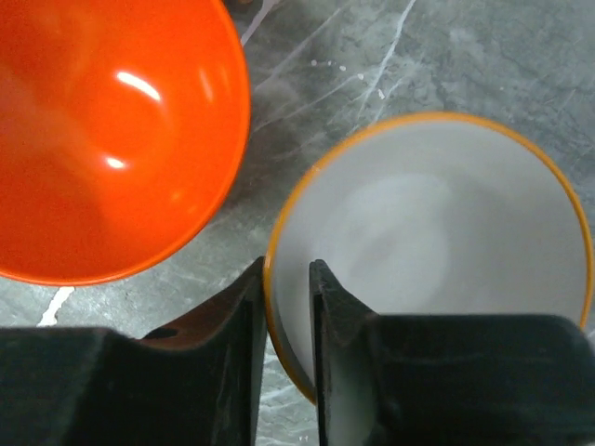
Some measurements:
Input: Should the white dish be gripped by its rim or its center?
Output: Rim
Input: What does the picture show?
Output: A black gripper holds the rim of a white dish with an orange-yellow edge, next to a bright orange-red bowl on a grey marbled surface.
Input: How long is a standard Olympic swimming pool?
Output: A standard Olympic swimming pool is 50 meters long.
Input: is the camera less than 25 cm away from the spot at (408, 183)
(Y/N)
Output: Y
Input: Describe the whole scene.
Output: Two round dishes are seen from above, over a grey surface with pale marble-like veins. The glossy orange-red one is at the upper left, and the white one with an orange-yellow rim is on the right. Two black gripper fingers reach in from the bottom, on either side of the white one's edge.
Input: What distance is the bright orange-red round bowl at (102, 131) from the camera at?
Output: 14.7 cm
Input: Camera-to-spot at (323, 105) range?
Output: 16.5 cm
